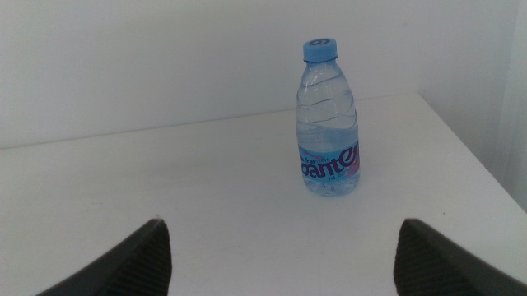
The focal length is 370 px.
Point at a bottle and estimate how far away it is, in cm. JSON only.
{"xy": [326, 113], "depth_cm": 36.7}
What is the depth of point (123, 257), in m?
0.090
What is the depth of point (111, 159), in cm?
57.5
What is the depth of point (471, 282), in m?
0.079
